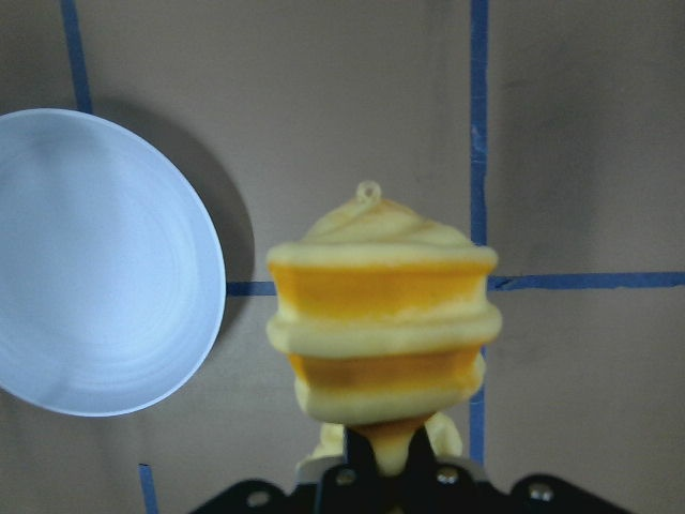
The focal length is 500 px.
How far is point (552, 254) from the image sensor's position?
30.9 centimetres

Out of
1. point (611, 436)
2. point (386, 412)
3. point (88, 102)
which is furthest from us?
point (611, 436)

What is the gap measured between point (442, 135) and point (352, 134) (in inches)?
2.12

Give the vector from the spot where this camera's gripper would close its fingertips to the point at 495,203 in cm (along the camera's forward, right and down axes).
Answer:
(14.5, 8.0, -9.0)

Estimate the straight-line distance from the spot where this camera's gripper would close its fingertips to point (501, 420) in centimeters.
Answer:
21.2

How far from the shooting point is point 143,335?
0.344 m

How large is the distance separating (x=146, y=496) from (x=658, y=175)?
16.60 inches

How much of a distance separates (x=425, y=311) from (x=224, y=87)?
0.788ft

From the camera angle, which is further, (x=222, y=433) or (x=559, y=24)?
(x=222, y=433)

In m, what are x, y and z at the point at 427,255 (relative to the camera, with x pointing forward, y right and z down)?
(0.108, 0.018, 0.000)

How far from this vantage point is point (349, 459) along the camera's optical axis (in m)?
0.124

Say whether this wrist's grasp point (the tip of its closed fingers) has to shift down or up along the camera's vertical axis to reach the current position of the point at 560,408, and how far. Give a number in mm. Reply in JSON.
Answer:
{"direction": "down", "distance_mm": 44}

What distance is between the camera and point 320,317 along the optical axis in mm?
109

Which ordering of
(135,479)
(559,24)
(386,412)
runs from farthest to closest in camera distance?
(135,479)
(559,24)
(386,412)

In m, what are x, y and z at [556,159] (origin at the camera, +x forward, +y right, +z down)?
(0.295, 0.125, -0.058)

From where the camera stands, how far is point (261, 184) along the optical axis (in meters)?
0.315

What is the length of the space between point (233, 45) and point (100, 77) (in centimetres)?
8.7

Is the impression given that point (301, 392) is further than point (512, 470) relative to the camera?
No

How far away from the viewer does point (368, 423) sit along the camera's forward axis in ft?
0.379

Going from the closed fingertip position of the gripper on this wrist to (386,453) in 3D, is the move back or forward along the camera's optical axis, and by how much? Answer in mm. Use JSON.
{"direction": "back", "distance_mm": 44}

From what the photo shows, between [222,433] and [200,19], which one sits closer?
[200,19]

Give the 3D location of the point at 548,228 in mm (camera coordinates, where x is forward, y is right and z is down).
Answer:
(306, 125, -17)

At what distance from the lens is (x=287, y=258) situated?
0.109 metres

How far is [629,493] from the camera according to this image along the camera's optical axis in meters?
0.347

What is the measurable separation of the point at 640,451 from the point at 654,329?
9.0 cm

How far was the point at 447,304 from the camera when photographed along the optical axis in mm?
113

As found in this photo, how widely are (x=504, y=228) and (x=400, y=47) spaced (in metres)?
0.125
